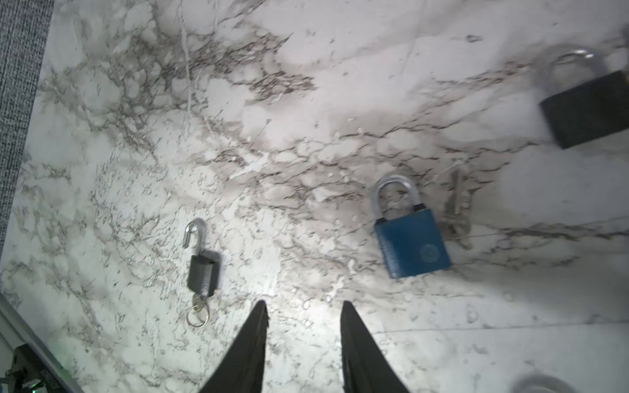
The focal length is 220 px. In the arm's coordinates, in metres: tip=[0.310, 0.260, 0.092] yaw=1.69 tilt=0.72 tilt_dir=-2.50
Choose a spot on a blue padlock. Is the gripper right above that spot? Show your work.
Blue padlock: at (409, 235)
Where the gripper would land: (344, 273)
Gap right in the picture ≈ 0.046 m
Gap up in the picture ≈ 0.029 m
Picture right, in the arm's axes = (cos(yaw), sin(yaw)) = (cos(1.69), sin(1.69)) = (-0.119, 0.993)
Picture up, in the arm's axes = (-sin(yaw), cos(yaw)) = (-0.993, -0.119)
Move = gap right · picture right + gap up · picture up = 0.046 · (-0.119, 0.993) + 0.029 · (-0.993, -0.119) = (-0.034, 0.042) m
Goal = tip + move = (0.310, 0.260) + (-0.034, 0.042) = (0.276, 0.302) m
Distance to move = √((-0.034)² + 0.042²) = 0.054 m
Lined up (within 0.02 m)? 0.054 ≥ 0.02, so no
